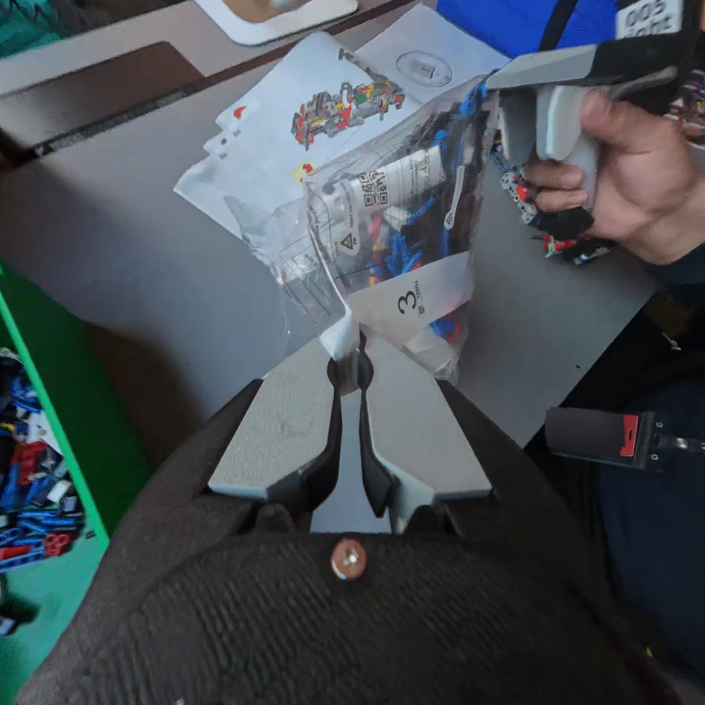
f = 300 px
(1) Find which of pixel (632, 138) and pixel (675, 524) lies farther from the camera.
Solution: pixel (675, 524)
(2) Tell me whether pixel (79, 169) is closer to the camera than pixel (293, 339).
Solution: No.
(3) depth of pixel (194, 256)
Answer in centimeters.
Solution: 31.3
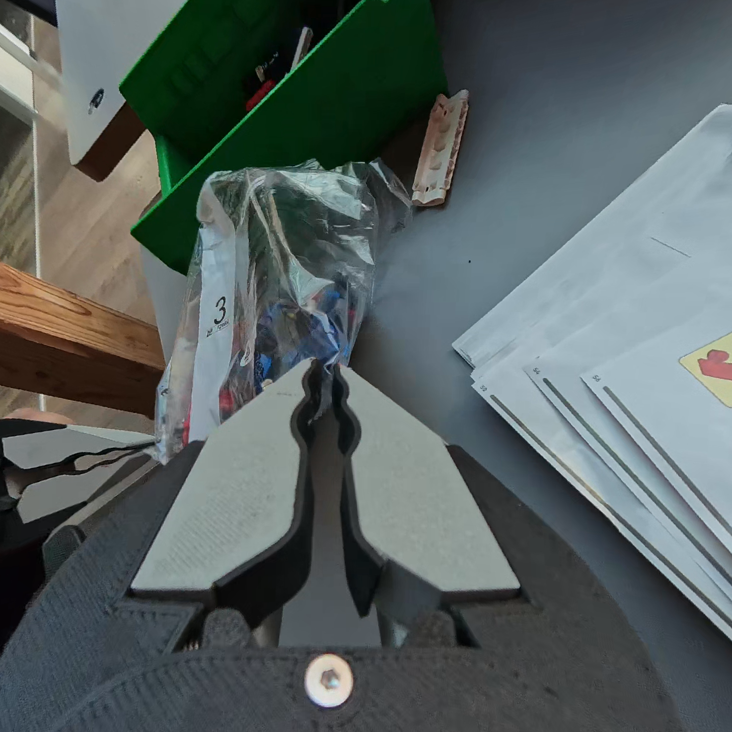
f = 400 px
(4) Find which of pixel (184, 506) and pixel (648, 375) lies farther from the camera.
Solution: pixel (648, 375)
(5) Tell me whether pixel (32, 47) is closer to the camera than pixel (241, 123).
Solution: No.
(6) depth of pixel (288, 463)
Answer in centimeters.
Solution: 8.7
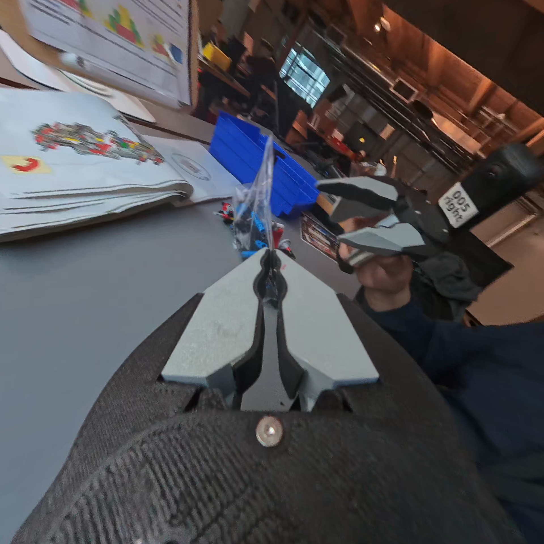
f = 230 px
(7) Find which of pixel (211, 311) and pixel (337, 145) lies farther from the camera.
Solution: pixel (337, 145)
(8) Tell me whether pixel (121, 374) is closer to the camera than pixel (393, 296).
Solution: Yes.
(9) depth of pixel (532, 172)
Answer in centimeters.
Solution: 18.3
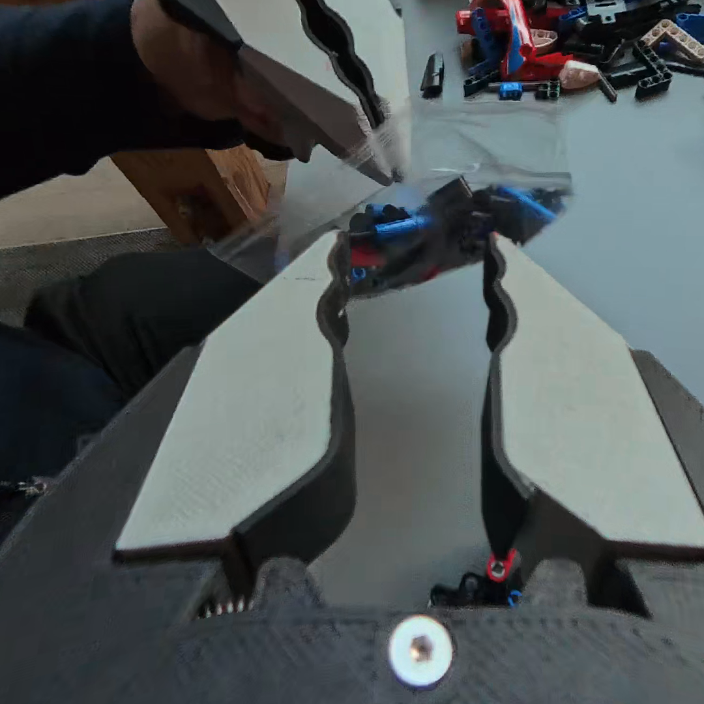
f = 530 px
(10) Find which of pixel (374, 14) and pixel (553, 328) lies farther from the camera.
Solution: pixel (374, 14)
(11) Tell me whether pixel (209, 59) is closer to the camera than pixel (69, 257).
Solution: Yes.
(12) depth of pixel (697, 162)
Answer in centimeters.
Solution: 26.5
